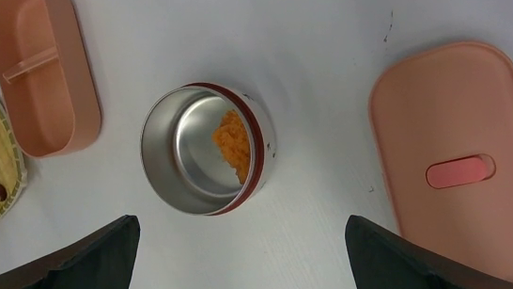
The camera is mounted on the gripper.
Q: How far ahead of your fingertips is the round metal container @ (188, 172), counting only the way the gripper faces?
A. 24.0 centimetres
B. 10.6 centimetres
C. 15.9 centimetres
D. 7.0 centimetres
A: C
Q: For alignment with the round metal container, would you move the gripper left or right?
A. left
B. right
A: A
